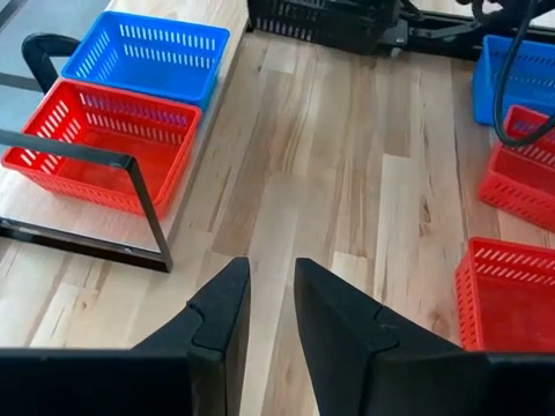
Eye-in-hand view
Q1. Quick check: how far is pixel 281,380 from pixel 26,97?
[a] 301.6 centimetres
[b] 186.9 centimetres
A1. b

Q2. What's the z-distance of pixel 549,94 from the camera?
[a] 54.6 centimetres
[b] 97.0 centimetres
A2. a

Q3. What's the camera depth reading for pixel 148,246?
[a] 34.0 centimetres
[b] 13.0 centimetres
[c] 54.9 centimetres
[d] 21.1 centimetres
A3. a

